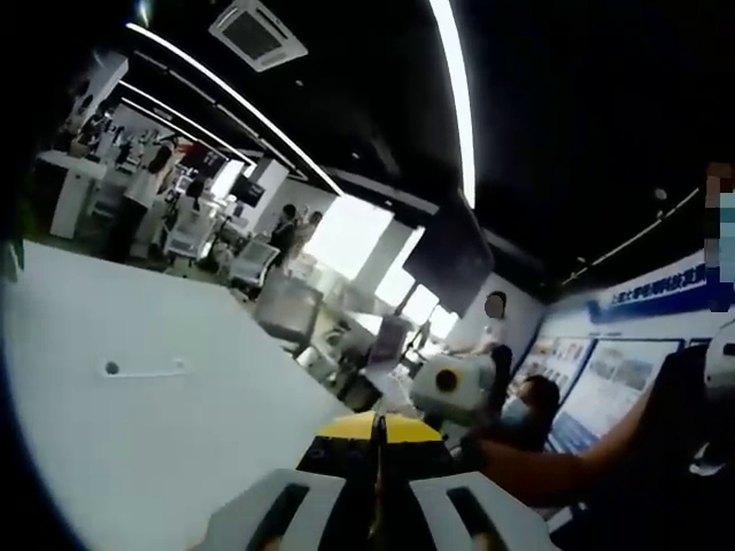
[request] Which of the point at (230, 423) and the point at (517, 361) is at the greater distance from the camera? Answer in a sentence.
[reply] Comparing the point at (517, 361) and the point at (230, 423), the more distant object is the point at (517, 361).
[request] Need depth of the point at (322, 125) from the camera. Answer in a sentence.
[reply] From the viewpoint of this photo, the point at (322, 125) is 3.02 meters away.
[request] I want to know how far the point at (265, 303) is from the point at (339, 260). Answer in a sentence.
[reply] The distance separating the point at (265, 303) and the point at (339, 260) is roughly 4.01 meters.
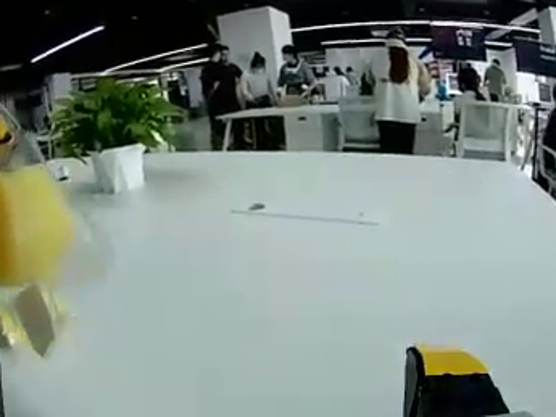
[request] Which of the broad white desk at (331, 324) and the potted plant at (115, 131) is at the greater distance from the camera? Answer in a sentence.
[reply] Comparing the potted plant at (115, 131) and the broad white desk at (331, 324), the more distant object is the potted plant.
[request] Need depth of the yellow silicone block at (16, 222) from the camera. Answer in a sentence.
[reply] From the viewpoint of this photo, the yellow silicone block at (16, 222) is 0.14 meters away.
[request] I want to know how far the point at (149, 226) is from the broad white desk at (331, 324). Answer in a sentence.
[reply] The distance separating the point at (149, 226) and the broad white desk at (331, 324) is roughly 0.43 meters.
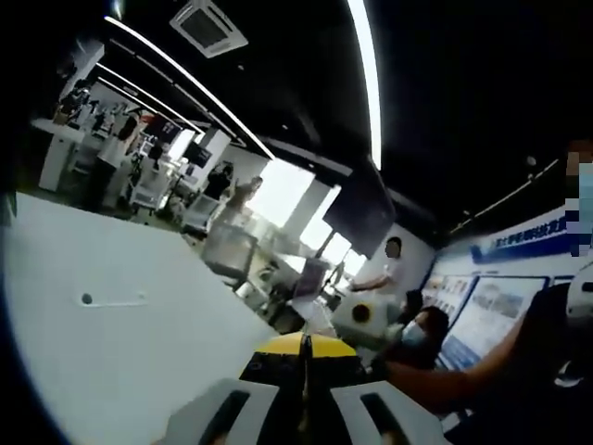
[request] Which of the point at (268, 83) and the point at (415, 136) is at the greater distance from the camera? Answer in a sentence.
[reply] Comparing the point at (415, 136) and the point at (268, 83), the more distant object is the point at (268, 83).
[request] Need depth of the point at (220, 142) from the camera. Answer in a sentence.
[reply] From the viewpoint of this photo, the point at (220, 142) is 5.30 meters away.
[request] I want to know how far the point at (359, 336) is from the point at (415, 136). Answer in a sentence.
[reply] The distance separating the point at (359, 336) and the point at (415, 136) is roughly 2.69 meters.
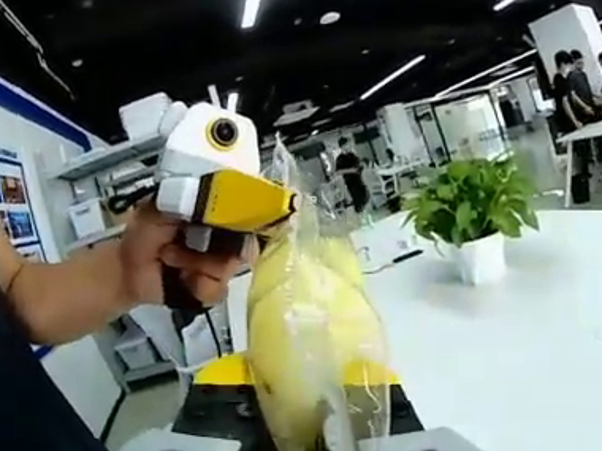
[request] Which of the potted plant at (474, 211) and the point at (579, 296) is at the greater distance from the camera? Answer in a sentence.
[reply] Comparing the point at (579, 296) and the potted plant at (474, 211), the more distant object is the potted plant at (474, 211).
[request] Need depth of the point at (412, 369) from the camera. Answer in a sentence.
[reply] From the viewpoint of this photo, the point at (412, 369) is 0.56 meters away.
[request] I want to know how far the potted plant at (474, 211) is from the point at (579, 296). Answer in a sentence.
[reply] The distance separating the potted plant at (474, 211) and the point at (579, 296) is roughly 0.32 meters.
